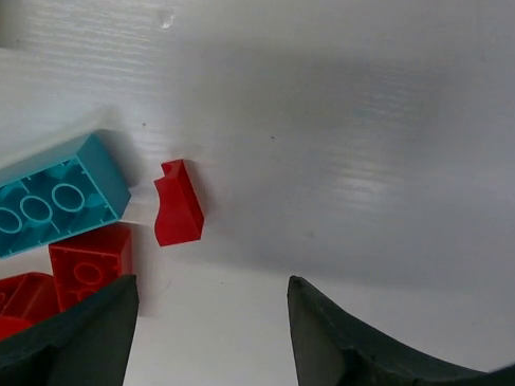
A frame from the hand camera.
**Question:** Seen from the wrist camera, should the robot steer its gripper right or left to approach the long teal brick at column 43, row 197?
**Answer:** left

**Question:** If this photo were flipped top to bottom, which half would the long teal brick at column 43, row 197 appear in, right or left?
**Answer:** left

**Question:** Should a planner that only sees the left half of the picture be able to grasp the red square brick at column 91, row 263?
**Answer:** yes

